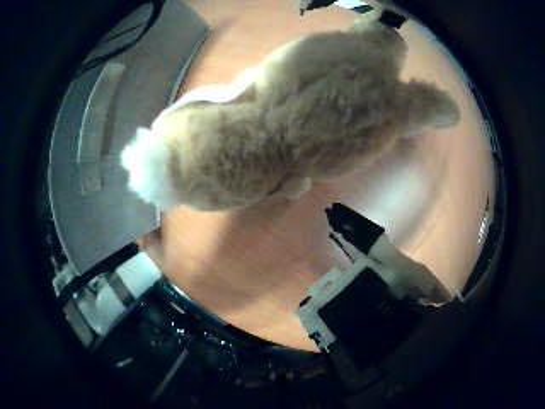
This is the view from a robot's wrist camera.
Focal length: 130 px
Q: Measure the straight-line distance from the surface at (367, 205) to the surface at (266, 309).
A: About 203 mm
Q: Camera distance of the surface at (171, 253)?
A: About 177 mm
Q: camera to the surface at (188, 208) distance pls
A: About 142 mm
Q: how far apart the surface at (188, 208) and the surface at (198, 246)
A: About 54 mm
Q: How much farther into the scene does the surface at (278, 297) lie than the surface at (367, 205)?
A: About 48 mm
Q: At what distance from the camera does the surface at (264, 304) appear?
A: About 160 mm
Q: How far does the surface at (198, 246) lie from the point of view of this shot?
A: About 155 mm
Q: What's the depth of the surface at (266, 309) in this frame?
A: About 163 mm
